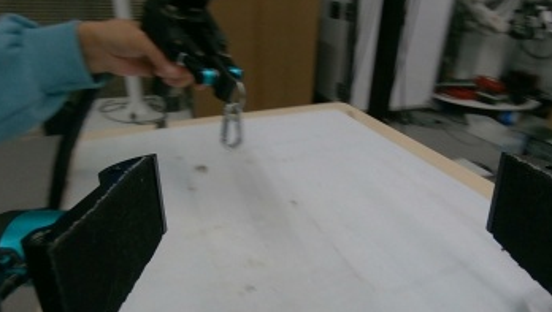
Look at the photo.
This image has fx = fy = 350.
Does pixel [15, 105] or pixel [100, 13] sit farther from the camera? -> pixel [100, 13]
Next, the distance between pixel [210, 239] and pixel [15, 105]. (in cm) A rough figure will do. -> 23 cm
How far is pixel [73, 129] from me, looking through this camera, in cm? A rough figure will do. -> 48 cm
